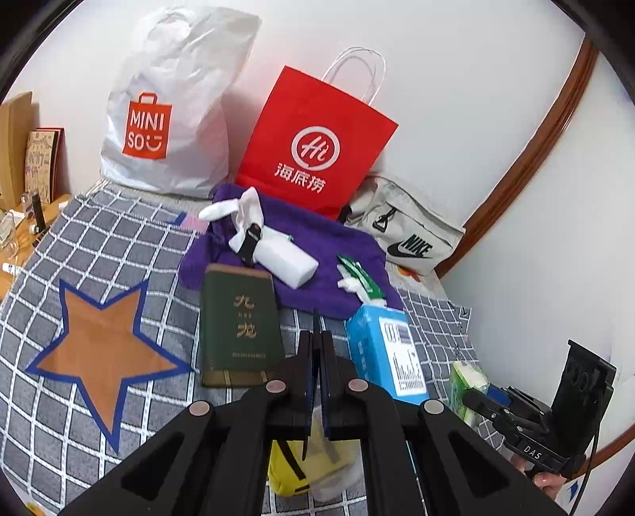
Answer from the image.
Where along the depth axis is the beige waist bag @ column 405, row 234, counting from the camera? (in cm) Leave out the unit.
52.5
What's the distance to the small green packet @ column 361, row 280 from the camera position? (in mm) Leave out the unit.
422
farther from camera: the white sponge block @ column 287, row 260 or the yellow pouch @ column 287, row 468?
white sponge block
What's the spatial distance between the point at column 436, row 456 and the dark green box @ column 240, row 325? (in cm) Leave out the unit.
20.3
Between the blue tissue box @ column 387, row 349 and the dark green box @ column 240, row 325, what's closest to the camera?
dark green box
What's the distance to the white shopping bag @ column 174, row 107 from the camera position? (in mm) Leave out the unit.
227
